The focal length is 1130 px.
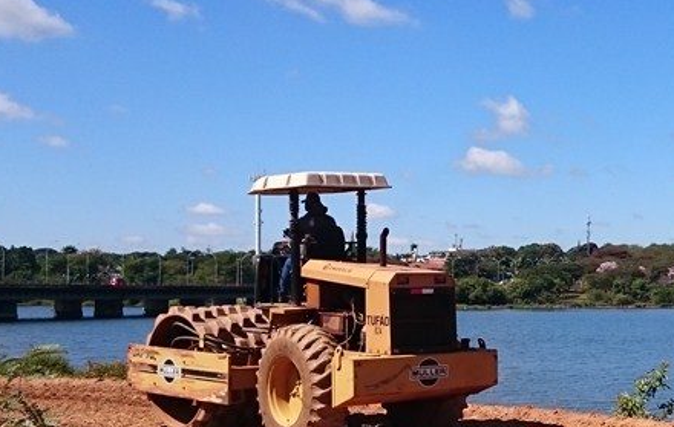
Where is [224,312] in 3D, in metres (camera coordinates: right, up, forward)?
(-1.36, -1.21, 13.91)

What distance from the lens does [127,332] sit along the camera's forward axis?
67.9 m

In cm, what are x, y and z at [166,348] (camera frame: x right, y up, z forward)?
(-206, -163, 1387)

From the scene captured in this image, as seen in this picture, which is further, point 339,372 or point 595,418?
point 595,418

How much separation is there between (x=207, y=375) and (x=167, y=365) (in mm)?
877

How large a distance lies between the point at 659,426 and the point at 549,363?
2035 cm

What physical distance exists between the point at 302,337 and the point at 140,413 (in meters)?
4.99

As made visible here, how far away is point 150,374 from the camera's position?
13916 millimetres

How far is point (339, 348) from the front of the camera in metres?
11.2

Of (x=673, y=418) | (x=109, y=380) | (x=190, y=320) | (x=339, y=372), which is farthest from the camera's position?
(x=109, y=380)

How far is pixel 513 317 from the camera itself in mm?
78335

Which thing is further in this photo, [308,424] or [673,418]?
[673,418]

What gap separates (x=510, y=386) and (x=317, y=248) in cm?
1458

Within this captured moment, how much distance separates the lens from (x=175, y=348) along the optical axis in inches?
555

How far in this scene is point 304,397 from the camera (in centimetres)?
1135

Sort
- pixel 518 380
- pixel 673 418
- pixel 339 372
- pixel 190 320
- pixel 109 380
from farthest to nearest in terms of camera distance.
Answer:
pixel 518 380
pixel 109 380
pixel 673 418
pixel 190 320
pixel 339 372

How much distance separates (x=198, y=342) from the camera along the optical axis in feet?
44.9

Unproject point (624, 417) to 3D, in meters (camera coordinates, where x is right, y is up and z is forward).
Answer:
(3.86, -2.74, 14.94)

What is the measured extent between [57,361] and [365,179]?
44.3ft

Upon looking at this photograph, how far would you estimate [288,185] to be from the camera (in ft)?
41.8

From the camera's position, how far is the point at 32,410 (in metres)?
9.64

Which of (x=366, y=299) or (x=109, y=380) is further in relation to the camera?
(x=109, y=380)

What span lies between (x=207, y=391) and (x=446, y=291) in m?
3.07
